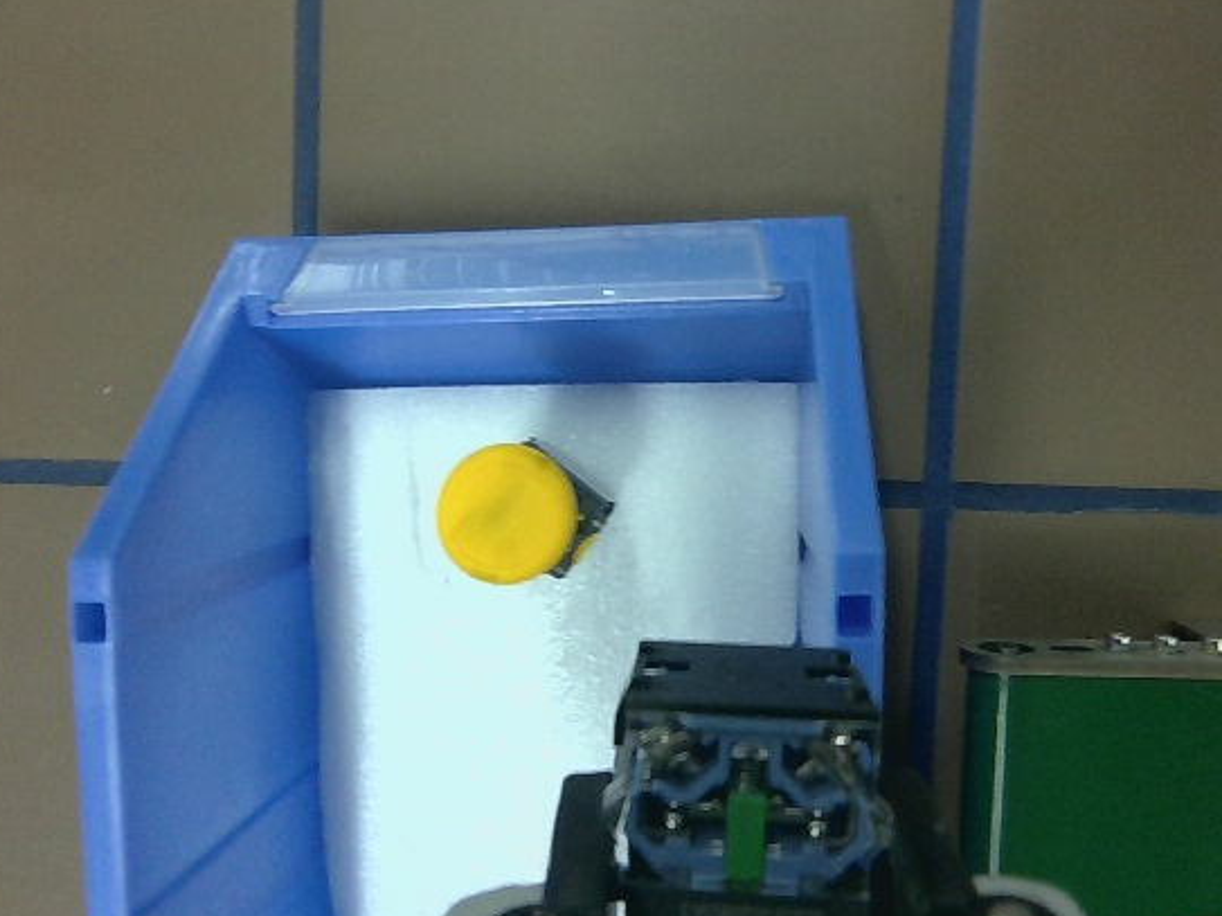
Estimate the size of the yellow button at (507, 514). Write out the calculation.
Actual size ≈ 3.8 cm
Edges: (507, 444), (507, 584)
Apparent size = 584 - 444 = 140 px
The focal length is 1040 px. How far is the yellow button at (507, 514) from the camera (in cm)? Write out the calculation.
Depth = focal length × actual size / apparent size = 1040 × 3.8 / 140 = 28.2 cm
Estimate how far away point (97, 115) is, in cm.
39.4
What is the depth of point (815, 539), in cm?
30.0
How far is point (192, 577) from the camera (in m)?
0.30
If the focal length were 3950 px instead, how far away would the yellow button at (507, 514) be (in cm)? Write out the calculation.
Depth = focal length × actual size / apparent size = 3950 × 3.8 / 140 = 107.2 cm
